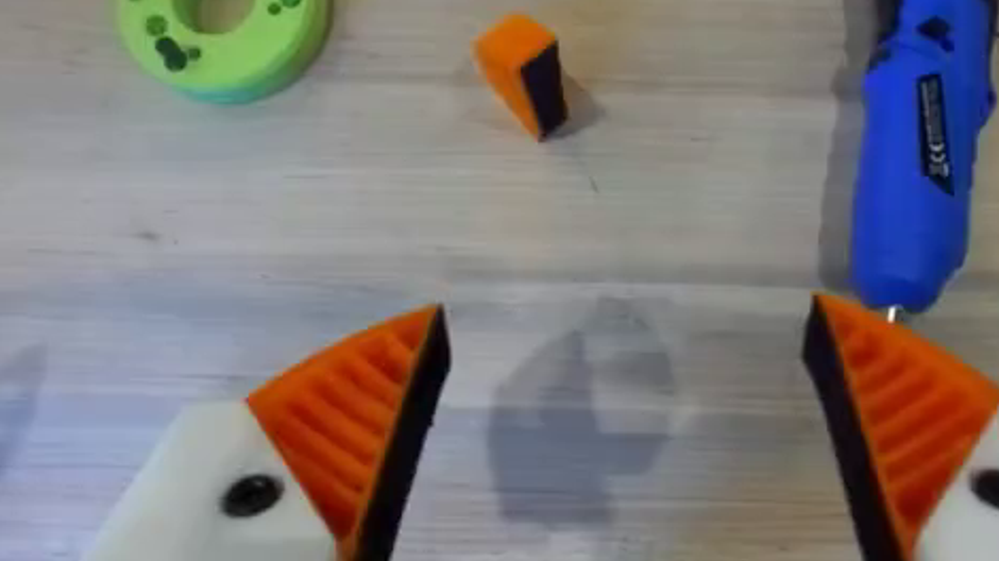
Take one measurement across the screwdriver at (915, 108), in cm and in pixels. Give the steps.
True span ≈ 5.1 cm
Edge pixels: (866, 104), (989, 115)
Apparent span = sqrt((989 - 866)^2 + (115 - 104)^2) = 123 px
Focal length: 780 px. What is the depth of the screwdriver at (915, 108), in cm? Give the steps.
Distance from the camera = focal length * true span / apparent span = 780 * 5.1 / 123 = 32.3 cm
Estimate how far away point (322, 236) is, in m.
0.35
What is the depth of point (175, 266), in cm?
35.2
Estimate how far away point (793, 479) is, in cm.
34.5
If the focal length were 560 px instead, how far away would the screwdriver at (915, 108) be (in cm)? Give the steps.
Distance from the camera = focal length * true span / apparent span = 560 * 5.1 / 123 = 23.2 cm
